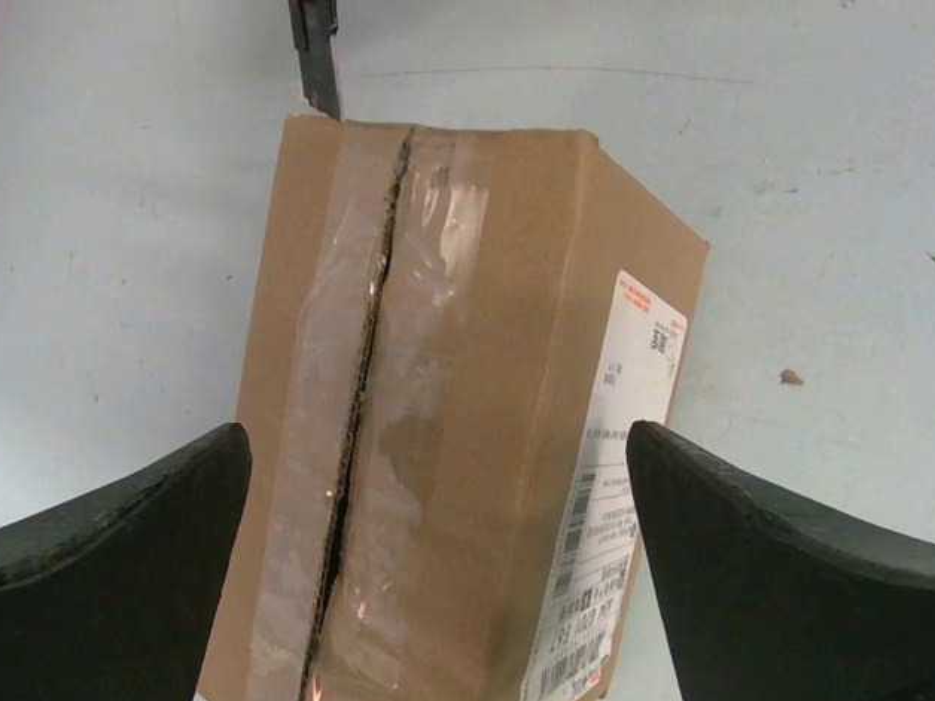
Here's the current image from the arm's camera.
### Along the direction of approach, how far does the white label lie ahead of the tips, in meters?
0.040 metres

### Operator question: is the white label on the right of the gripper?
Yes

